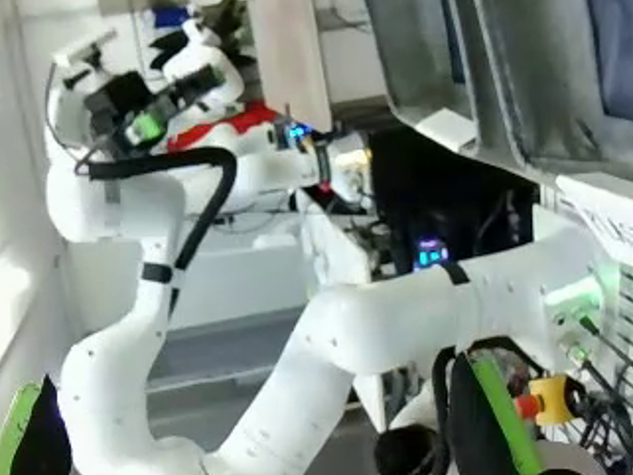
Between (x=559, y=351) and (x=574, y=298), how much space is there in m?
0.095

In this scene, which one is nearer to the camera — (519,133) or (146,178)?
(519,133)

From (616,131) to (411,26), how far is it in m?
0.419

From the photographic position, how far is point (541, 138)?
24.88 inches

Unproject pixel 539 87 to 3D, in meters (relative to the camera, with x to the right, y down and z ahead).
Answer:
(0.204, -0.133, 0.625)

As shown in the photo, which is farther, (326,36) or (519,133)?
(326,36)

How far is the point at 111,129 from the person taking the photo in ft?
2.476

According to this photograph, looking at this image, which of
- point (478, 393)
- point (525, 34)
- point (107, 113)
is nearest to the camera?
point (478, 393)

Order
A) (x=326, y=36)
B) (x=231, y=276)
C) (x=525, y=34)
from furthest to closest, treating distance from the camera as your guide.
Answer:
(x=231, y=276) > (x=326, y=36) > (x=525, y=34)

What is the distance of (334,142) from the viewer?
198.7cm

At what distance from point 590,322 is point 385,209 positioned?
1094 mm

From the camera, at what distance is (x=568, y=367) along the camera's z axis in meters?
0.991

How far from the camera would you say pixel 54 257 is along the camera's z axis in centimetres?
564.1

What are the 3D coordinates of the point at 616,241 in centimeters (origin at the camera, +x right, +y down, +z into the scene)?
(24.6, 0.4, 55.7)

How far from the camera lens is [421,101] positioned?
94.7 centimetres

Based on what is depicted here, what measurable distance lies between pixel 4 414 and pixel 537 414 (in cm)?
332.1

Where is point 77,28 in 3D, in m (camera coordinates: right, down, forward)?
(-2.000, -1.781, 5.705)

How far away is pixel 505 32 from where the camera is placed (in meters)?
0.608

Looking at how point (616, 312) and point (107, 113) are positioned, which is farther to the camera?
point (616, 312)

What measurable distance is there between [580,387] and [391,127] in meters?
1.073

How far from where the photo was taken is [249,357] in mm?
5850

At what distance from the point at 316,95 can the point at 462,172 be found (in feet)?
1.729

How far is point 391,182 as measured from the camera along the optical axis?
193.5cm
